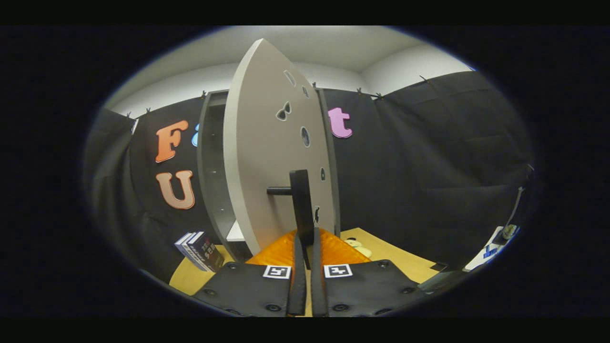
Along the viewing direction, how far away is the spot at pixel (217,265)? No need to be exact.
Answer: approximately 528 mm
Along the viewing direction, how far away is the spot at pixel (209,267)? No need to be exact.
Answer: approximately 472 mm
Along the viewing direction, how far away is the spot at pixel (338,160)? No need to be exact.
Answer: approximately 1094 mm
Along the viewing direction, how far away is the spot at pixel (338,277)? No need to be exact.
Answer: approximately 65 mm
